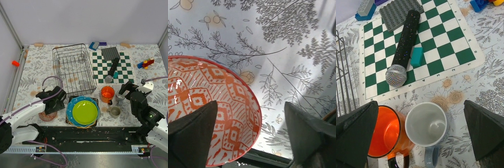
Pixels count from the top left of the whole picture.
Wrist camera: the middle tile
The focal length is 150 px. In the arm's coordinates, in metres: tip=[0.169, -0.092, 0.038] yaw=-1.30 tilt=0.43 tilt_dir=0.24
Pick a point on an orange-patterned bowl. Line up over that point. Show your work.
Orange-patterned bowl: at (184, 101)
Where the gripper would land: (249, 104)
Gap right in the image: about -0.074 m
Gap up in the image: about -0.008 m
Image right, in the arm's axes = (cos(yaw), sin(yaw)) = (cos(-1.30), sin(-1.30)) = (0.267, -0.964)
Image up, in the arm's axes = (-sin(yaw), cos(yaw)) = (0.964, 0.267)
Move = gap right * image right + gap up * image up = -0.074 * (0.267, -0.964) + (-0.008) * (0.964, 0.267) = (-0.027, 0.069) m
Goal = tip + move = (0.169, -0.092) + (-0.027, 0.069) = (0.142, -0.023) m
Length of the move = sqrt((-0.027)^2 + 0.069^2) = 0.074 m
Already lined up (within 0.02 m)? 0.074 >= 0.02, so no
